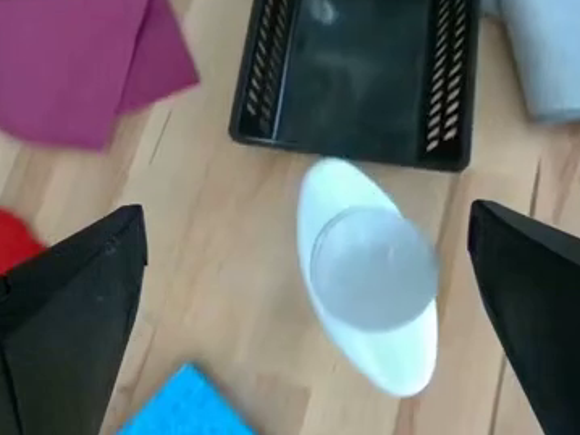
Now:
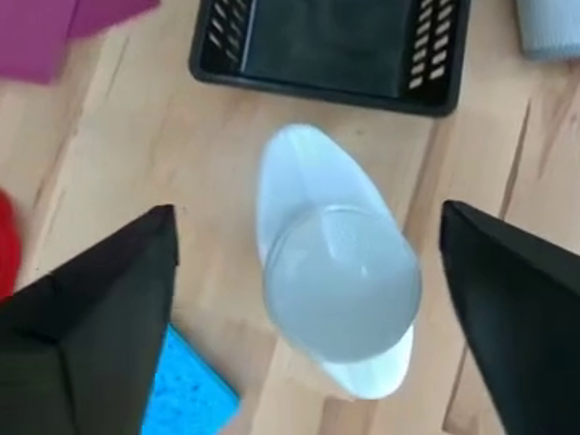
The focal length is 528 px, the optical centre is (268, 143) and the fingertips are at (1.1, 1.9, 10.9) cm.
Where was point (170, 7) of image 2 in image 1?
[208, 84]
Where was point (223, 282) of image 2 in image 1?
[256, 338]
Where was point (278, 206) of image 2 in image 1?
[316, 223]
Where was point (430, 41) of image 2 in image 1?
[442, 107]
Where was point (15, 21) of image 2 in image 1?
[73, 98]
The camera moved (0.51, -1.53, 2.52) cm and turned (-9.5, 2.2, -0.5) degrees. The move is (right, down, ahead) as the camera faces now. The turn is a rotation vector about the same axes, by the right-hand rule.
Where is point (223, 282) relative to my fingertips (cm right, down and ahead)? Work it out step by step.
In image 1: (256, 338)
Lens distortion: small
Corrected for the turn = (256, 338) rotated by (9.5, -2.2, 0.5) degrees = (235, 243)
Disparity in y = 243 - 282 = -39 px
Pixels from centre = 243 - 143 = 100 px
Depth = (focal length * move down - pixels from centre * move ahead) / disparity = (528 * (-1.53) - 100 * 2.52) / (-39) = (-807.84 - 252) / (-39) = -1059.84 / (-39) = 27.2 cm
Right of the camera = (x - centre x) * depth / focal length = (223 - 268) * 27.2 / 528 = -2.3 cm
Down from the camera = (y - centre y) * depth / focal length = (282 - 143) * 27.2 / 528 = 7.2 cm
From the fingertips = (right, down, depth) - fingertips = (-2.3, 7.2, 27.2) - (1.1, 1.9, 10.9) = (-3.4, 5.3, 16.3) cm
Between the fingers? no
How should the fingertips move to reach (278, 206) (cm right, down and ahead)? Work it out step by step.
In image 1: (316, 223)
Lens distortion: small
Corrected for the turn = (316, 223) rotated by (9.5, -2.2, 0.5) degrees = (295, 135)
Disparity in y = 135 - 206 = -71 px
Pixels from centre = 135 - 143 = -8 px
Depth = (focal length * move down - pixels from centre * move ahead) / disparity = (528 * (-1.53) - (-8) * 2.52) / (-71) = (-807.84 - (-20.16)) / (-71) = -787.68 / (-71) = 11.1 cm
Right of the camera = (x - centre x) * depth / focal length = (278 - 268) * 11.1 / 528 = 0.2 cm
Down from the camera = (y - centre y) * depth / focal length = (206 - 143) * 11.1 / 528 = 1.3 cm
From the fingertips = (right, down, depth) - fingertips = (0.2, 1.3, 11.1) - (1.1, 1.9, 10.9) = (-0.9, -0.6, 0.2) cm
Between the fingers? yes
